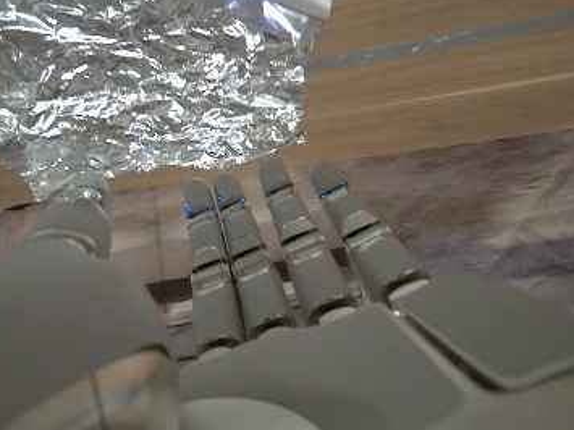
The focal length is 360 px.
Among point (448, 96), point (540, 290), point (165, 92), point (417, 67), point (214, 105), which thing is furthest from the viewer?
point (540, 290)

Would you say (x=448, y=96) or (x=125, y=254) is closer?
(x=448, y=96)

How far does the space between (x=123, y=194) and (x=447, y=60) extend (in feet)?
1.553

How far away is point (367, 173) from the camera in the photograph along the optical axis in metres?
0.581

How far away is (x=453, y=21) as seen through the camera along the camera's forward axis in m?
0.303

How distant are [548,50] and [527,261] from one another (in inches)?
10.38

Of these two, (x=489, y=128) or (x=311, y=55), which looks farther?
(x=489, y=128)

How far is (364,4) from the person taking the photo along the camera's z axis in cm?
26.5

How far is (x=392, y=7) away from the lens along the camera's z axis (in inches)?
10.81

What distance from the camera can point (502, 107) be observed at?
48.7 cm

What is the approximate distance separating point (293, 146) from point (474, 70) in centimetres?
19.9

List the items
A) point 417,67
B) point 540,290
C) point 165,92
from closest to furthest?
point 165,92 → point 417,67 → point 540,290

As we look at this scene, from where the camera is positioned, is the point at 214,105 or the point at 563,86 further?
the point at 563,86

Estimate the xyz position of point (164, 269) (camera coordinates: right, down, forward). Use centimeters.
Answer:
(-20.0, 8.1, 55.2)

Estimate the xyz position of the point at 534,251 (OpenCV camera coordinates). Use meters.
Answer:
(0.311, 0.047, 0.548)

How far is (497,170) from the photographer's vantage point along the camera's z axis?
586 millimetres

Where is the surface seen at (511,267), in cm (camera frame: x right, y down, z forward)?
(28.2, 6.6, 54.0)

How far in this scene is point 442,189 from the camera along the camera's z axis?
22.58 inches

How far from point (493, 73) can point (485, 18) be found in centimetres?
10.2

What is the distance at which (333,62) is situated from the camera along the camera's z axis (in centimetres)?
32.1

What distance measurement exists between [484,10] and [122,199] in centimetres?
50.8

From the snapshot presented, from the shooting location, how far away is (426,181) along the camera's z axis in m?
0.578

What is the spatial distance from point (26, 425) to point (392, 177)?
0.576 metres
